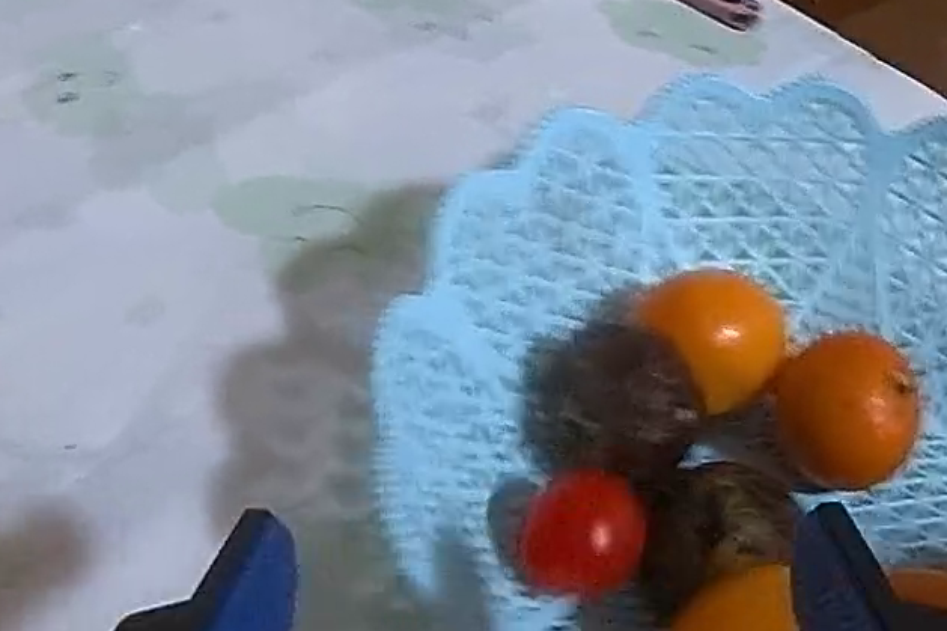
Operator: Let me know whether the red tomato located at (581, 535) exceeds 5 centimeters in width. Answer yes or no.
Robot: no
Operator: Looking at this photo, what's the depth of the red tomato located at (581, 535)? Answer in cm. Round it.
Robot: about 18 centimeters
